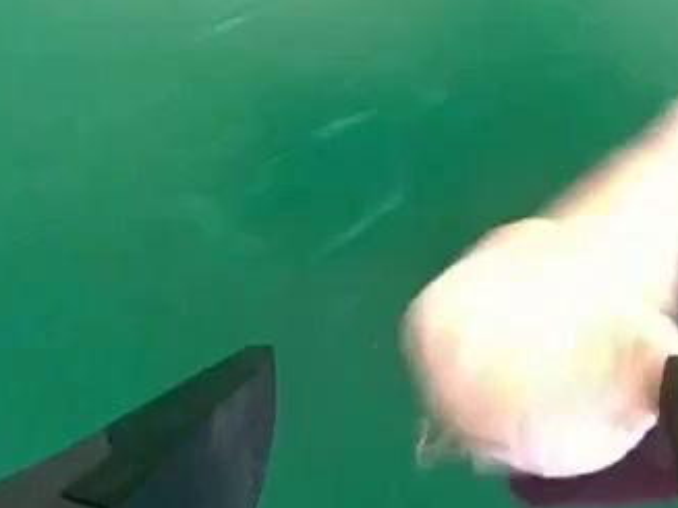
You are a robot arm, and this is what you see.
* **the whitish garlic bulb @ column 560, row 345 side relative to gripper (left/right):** Right.
